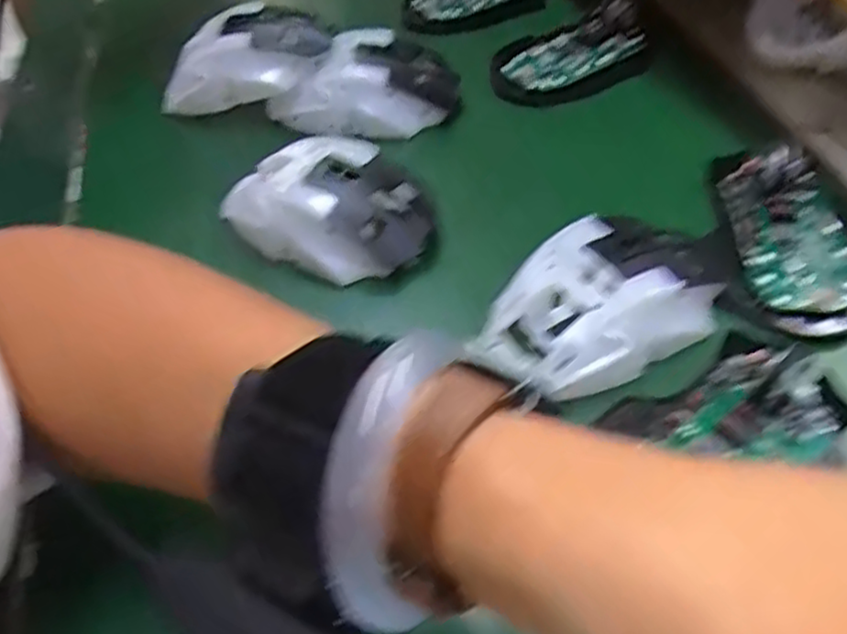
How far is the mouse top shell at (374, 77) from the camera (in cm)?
42.3
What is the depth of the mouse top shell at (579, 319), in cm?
30.3
